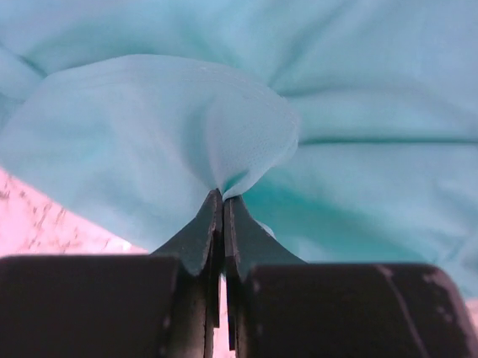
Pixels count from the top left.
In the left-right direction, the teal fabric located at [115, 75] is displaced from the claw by 83 millimeters to the left.
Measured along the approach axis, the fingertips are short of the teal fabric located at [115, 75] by 127 millimeters.
